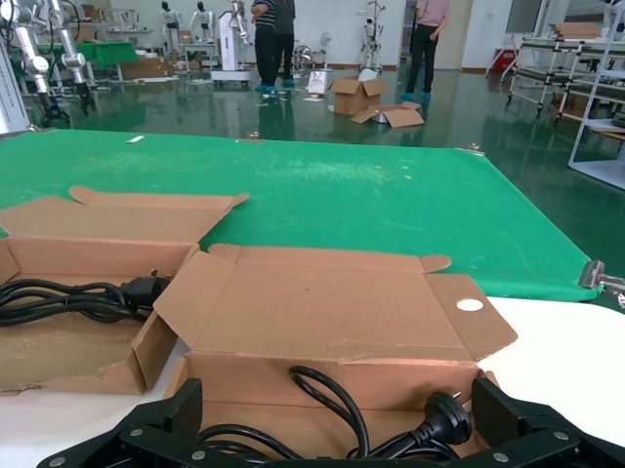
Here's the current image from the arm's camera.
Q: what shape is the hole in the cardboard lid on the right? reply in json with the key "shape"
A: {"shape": "oval"}
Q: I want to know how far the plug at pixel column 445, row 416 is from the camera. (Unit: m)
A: approximately 0.27 m
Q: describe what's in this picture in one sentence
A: a black gripper is over an open cardboard box with a black cable in it, next to another box like it, with a green-topped table, people and robots in the room behind.
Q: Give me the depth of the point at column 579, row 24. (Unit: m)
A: approximately 3.41 m
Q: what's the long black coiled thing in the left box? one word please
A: cable
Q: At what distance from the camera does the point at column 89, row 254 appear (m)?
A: approximately 0.47 m
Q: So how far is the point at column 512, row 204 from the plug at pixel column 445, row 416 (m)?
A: approximately 0.48 m
